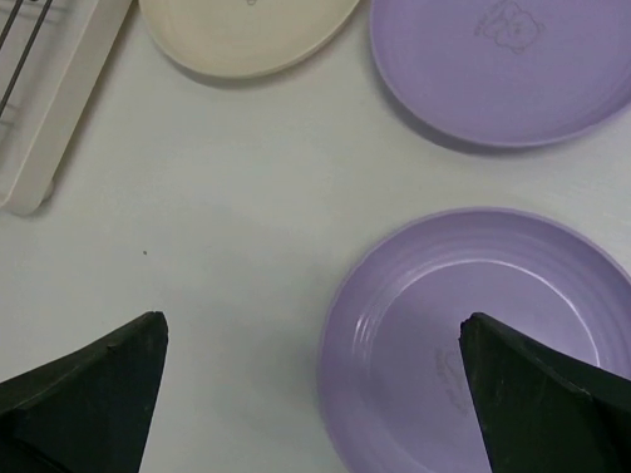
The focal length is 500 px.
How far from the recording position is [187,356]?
0.360m

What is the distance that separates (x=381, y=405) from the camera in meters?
0.318

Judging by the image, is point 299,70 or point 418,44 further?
point 299,70

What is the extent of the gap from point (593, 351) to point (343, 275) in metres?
0.164

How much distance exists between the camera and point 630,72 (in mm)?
315

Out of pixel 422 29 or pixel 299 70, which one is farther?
pixel 299 70

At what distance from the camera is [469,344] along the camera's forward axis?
0.140 metres

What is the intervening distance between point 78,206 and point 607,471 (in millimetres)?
423

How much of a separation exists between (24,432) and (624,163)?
1.138 ft

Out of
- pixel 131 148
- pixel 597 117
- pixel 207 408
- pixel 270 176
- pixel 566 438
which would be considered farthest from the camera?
pixel 131 148

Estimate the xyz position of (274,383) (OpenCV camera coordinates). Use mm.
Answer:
(-29, 102, 340)

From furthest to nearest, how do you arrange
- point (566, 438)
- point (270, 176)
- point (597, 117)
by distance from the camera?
point (270, 176) > point (597, 117) > point (566, 438)

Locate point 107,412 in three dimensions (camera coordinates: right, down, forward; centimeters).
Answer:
(-4.5, 3.8, 10.6)

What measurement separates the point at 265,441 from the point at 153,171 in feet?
0.741

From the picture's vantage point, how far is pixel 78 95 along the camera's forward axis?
1.330 feet

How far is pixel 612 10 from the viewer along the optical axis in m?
0.329

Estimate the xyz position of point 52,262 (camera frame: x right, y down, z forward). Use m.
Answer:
(-0.219, 0.022, 0.409)

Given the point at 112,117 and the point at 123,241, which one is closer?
the point at 123,241

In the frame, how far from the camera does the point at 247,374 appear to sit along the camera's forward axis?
0.346 meters

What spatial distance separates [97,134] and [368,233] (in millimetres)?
251

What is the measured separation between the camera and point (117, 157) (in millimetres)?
414

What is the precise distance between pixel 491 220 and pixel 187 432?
10.03 inches

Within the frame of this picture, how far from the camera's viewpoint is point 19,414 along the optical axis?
76mm
